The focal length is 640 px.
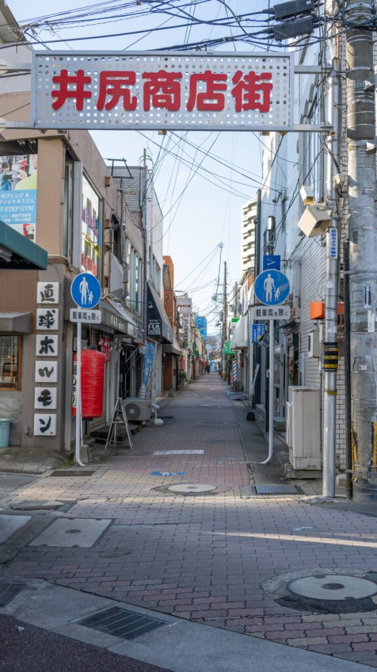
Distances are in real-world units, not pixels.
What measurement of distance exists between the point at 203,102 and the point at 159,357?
32.2 meters

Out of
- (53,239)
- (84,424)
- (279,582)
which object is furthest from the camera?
(84,424)

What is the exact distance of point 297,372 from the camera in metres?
16.9

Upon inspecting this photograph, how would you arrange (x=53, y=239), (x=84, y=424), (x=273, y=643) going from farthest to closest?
(x=84, y=424) > (x=53, y=239) > (x=273, y=643)

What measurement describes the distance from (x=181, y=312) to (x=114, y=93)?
56.1 m

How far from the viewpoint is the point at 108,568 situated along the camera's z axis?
6.07 meters

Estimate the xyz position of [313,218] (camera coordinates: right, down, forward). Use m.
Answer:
(1.71, -1.60, 8.81)

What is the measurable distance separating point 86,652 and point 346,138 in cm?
847

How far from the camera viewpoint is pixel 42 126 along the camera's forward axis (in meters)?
8.20

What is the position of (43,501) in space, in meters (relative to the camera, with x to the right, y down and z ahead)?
(-2.08, 2.37, 9.23)

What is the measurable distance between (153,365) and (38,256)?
15239 mm

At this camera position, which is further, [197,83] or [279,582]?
[197,83]

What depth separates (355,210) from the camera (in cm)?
867

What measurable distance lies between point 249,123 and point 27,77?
7.34m

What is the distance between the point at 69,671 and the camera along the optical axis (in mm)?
3928

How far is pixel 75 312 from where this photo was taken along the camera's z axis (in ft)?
40.2

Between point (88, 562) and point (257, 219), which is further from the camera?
point (257, 219)

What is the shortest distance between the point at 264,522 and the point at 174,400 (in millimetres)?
28128

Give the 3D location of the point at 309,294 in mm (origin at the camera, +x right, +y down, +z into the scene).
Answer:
(2688, -908, 14250)

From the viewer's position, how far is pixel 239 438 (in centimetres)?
1744

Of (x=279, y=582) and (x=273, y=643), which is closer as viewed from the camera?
(x=273, y=643)

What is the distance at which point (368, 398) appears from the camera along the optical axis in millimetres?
8453

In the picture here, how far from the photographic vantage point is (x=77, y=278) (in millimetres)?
12102
